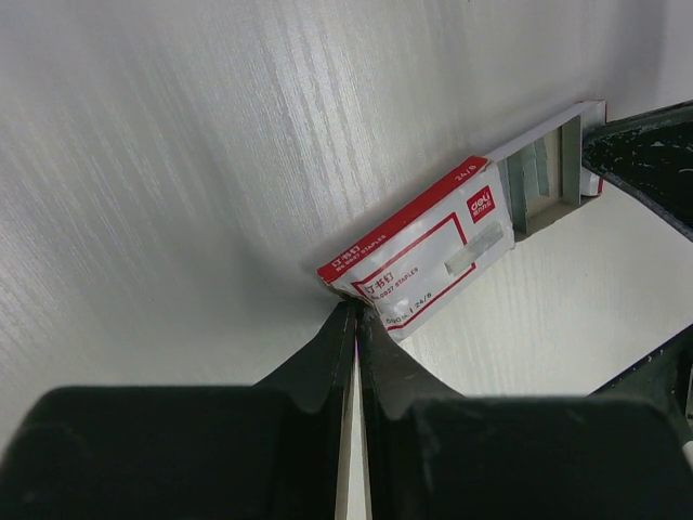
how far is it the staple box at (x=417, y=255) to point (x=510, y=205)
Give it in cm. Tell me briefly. Roughly 4.9 cm.
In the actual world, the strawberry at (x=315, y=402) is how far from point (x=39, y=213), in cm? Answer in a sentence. No strawberry in view, so I can't say.
